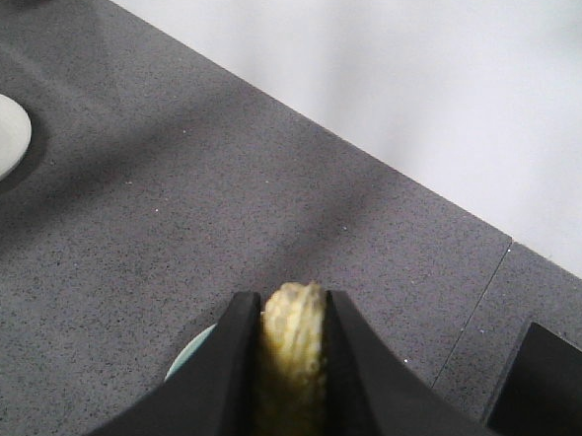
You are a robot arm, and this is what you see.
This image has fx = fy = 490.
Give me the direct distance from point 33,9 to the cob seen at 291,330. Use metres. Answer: Close to 0.908 m.
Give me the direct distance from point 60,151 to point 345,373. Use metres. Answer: Close to 0.642 m.
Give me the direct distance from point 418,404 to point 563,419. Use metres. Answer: Close to 0.541 m.
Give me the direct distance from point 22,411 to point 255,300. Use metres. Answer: Close to 0.436 m.
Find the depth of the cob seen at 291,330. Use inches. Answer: About 4.2 in from the camera.
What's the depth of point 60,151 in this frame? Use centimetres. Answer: 64.0 cm or so.
